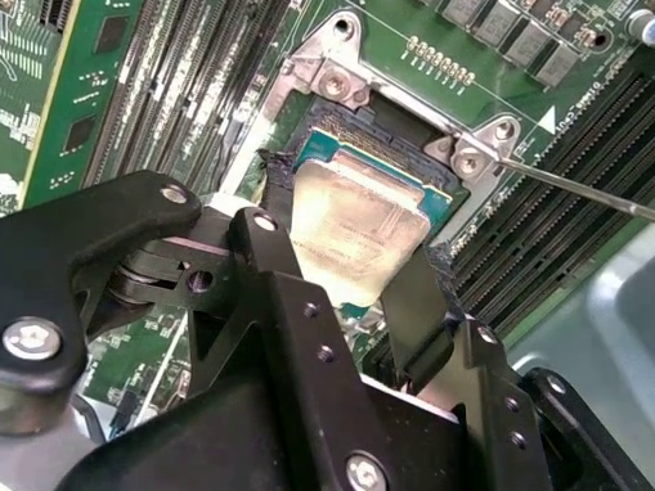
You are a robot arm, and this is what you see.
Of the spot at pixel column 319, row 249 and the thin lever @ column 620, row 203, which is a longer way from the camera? The spot at pixel column 319, row 249.
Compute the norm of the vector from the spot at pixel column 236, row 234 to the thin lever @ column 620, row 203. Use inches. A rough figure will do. About 3in.
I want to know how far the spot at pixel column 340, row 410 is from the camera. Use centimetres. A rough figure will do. About 7cm.
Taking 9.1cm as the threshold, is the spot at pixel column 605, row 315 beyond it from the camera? Yes.
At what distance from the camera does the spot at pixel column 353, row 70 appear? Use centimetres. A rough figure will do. About 14cm.
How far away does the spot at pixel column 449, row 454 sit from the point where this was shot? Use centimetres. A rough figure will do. About 8cm.
